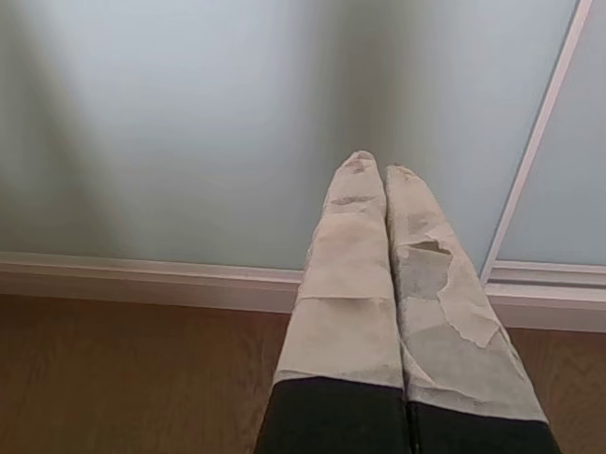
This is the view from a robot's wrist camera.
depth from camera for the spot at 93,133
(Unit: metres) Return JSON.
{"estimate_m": 0.659}
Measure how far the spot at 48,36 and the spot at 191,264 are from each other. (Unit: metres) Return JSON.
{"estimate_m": 0.359}
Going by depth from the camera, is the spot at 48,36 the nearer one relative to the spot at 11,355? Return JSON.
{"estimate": true}
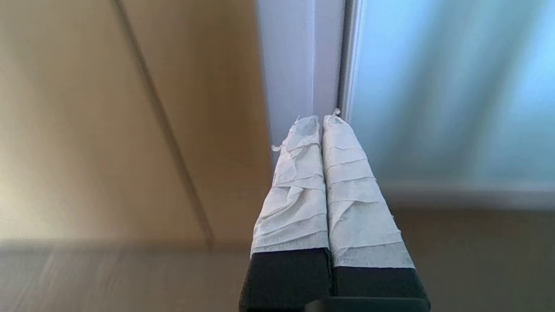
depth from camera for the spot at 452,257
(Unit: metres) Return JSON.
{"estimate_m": 0.782}
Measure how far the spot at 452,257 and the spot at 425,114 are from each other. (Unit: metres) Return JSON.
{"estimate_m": 0.338}
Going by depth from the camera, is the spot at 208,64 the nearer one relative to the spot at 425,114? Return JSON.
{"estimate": true}
